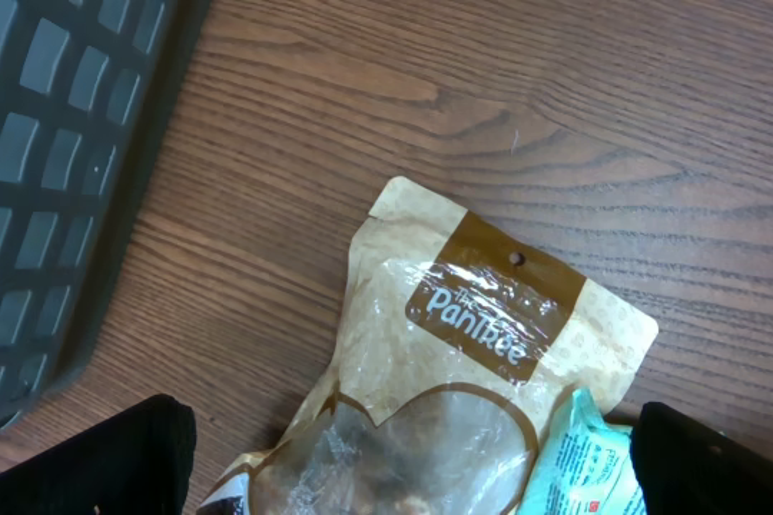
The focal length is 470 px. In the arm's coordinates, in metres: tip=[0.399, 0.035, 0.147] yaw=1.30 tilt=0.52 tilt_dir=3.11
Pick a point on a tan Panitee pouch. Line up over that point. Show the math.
Tan Panitee pouch: at (481, 329)
Going straight down, the gripper lands at: (441, 341)
Offset right in the image ≈ 0.018 m
Offset up in the image ≈ 0.005 m
Image right, in the arm's axes = (cos(yaw), sin(yaw)) = (cos(1.30), sin(1.30)) = (0.267, 0.964)
Image up, in the arm's axes = (-sin(yaw), cos(yaw)) = (-0.964, 0.267)
Move = offset right * image right + offset up * image up = 0.018 * (0.267, 0.964) + 0.005 * (-0.964, 0.267) = (0.000, 0.019) m
Target = tip + move = (0.399, 0.035) + (0.000, 0.019) = (0.399, 0.054) m
Length of the move = sqrt(0.000^2 + 0.019^2) = 0.019 m
Lined up before moving (within 0.02 m)? 0.019 < 0.02, so yes
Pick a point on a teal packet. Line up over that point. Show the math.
Teal packet: at (583, 481)
Going straight down, the gripper lands at: (441, 341)
Offset right in the image ≈ 0.063 m
Offset up in the image ≈ -0.059 m
Image right, in the arm's axes = (cos(yaw), sin(yaw)) = (cos(1.30), sin(1.30)) = (0.267, 0.964)
Image up, in the arm's axes = (-sin(yaw), cos(yaw)) = (-0.964, 0.267)
Move = offset right * image right + offset up * image up = 0.063 * (0.267, 0.964) + (-0.059) * (-0.964, 0.267) = (0.074, 0.045) m
Target = tip + move = (0.399, 0.035) + (0.074, 0.045) = (0.473, 0.080) m
Length of the move = sqrt(0.074^2 + 0.045^2) = 0.087 m
Lined up before moving (within 0.02 m)? 0.087 >= 0.02, so no
